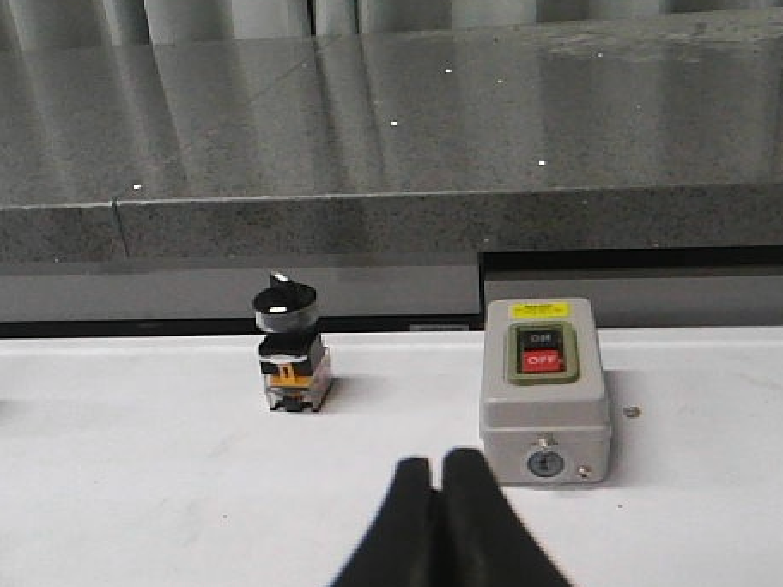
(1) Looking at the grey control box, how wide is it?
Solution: 2.2 inches.
